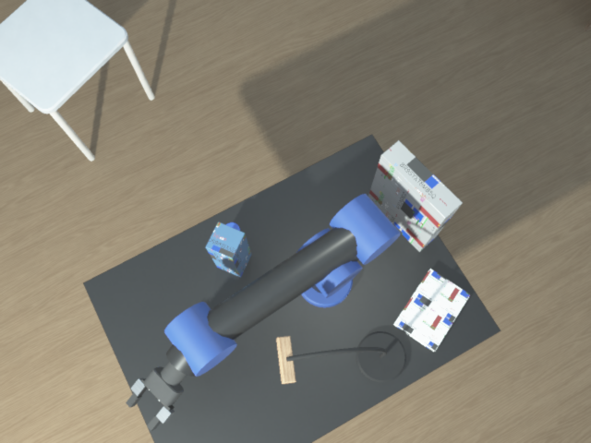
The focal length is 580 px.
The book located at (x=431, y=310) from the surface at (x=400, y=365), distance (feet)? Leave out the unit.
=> 0.5
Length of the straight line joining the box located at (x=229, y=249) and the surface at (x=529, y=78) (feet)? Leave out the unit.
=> 6.3
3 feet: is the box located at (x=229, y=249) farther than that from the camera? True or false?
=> true
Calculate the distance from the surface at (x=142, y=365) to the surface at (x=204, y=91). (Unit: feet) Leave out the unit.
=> 4.9
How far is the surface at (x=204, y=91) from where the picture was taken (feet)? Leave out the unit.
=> 8.6
